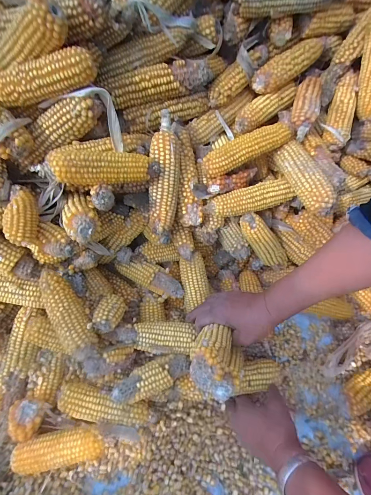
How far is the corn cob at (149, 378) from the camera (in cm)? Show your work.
Opposite edges: (113, 399), (188, 360)
Physical size ≈ 13.1 cm
Size in the image = √((188 - 113)² + (399 - 360)²) = 85 px
Focal length ≈ 270 px
Depth = focal length · physical size / size in the image = 270 · 13.1 / 85 = 41.6 cm
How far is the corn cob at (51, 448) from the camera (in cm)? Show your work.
Opposite edges: (9, 461), (103, 439)
Physical size ≈ 14.3 cm
Size in the image = √((103 - 9)² + (461 - 439)²) = 97 px
Depth = focal length · physical size / size in the image = 270 · 14.3 / 97 = 39.8 cm
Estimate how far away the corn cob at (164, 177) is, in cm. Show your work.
Opposite edges: (165, 109), (163, 243)
Physical size ≈ 22.4 cm
Size in the image = √((165 - 163)² + (243 - 109)²) = 134 px
Depth = focal length · physical size / size in the image = 270 · 22.4 / 134 = 45.1 cm
